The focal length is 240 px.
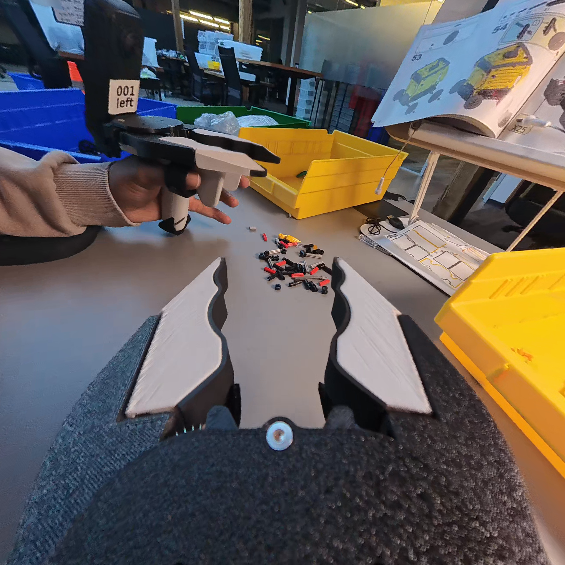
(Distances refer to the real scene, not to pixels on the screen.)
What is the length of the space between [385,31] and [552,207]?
3.959 metres

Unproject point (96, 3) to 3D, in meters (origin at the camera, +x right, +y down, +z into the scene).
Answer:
(-0.140, -0.210, 0.179)

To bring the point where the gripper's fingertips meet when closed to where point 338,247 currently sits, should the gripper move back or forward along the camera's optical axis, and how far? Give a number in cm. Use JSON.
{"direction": "forward", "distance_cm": 21.9}

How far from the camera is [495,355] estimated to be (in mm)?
187

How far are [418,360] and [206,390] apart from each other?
6.4cm

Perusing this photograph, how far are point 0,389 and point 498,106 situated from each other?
499 millimetres

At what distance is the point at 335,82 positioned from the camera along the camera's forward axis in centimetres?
469.6

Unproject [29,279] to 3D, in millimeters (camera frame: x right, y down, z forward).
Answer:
(-256, -3, 240)

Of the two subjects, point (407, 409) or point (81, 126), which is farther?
point (81, 126)

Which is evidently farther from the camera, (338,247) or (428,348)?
(338,247)

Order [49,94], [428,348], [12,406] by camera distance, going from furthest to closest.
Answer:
[49,94], [12,406], [428,348]

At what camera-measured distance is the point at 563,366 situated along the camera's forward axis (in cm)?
24.5

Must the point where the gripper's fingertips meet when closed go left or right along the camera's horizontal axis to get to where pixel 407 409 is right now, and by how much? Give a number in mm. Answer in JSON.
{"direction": "right", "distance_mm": 32}

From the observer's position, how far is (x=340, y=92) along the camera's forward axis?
15.475 ft

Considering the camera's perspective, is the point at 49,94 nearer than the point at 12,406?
No

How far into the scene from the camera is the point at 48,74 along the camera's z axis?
6.703 feet

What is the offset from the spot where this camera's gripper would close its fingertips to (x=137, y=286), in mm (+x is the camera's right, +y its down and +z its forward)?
(-155, 19, 102)

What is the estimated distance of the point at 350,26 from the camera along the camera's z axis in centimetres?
405.4

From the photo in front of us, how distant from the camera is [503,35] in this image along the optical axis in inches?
9.70

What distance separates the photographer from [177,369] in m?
0.070

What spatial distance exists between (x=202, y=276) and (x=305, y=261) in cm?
22.7

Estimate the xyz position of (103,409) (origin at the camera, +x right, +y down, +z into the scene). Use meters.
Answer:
(-0.045, 0.032, 0.060)

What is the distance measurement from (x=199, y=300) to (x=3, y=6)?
136.43 inches

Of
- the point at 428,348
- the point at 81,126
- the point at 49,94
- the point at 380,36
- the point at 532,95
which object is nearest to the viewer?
the point at 428,348

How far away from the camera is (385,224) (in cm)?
45.1

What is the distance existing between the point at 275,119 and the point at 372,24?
16.297 feet

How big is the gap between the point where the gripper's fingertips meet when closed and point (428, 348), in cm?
9.6
